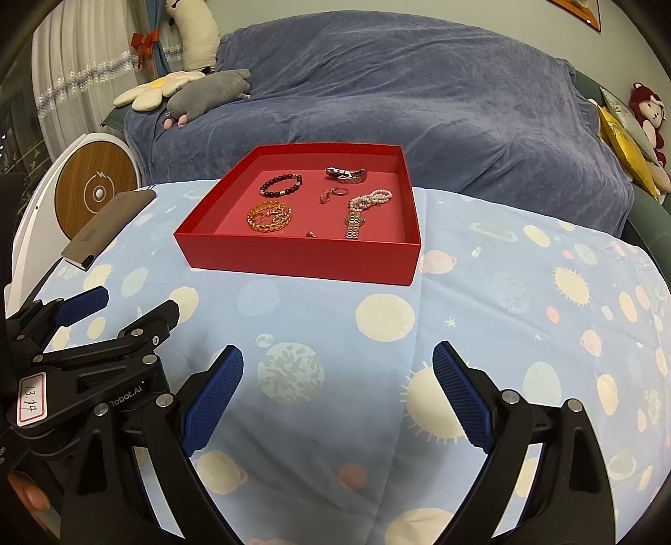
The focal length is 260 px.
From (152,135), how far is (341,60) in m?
0.906

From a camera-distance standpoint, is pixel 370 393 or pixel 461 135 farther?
pixel 461 135

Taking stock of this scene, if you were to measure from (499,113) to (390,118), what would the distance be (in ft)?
1.701

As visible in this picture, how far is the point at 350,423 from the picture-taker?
15.5cm

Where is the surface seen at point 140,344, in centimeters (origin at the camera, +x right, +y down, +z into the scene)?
(-9.1, 3.4, 9.2)

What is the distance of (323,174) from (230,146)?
60.1cm

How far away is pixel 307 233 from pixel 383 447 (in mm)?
231

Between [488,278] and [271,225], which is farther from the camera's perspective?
[271,225]

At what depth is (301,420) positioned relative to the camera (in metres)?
0.157

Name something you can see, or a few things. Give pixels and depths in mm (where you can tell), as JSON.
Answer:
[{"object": "dark bead bracelet", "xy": [281, 185]}, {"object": "tiny gold ring", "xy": [311, 234]}, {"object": "pearl strand", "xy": [373, 196]}, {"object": "gold chain bracelet", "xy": [269, 217]}, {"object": "red tray", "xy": [302, 255], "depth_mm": 223}, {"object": "small ring", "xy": [339, 192]}]

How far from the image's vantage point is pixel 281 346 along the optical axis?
0.198 m

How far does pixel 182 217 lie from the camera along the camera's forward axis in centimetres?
33.8

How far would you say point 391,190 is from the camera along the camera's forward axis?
13.88 inches

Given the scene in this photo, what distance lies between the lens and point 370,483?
0.124 meters

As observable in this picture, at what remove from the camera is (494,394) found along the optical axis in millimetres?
66

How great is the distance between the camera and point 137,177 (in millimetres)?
862

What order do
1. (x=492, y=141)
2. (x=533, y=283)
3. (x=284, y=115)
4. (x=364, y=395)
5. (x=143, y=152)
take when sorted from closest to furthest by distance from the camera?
(x=364, y=395)
(x=533, y=283)
(x=492, y=141)
(x=284, y=115)
(x=143, y=152)

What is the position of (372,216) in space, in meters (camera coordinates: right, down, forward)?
(0.045, -0.069, 0.311)
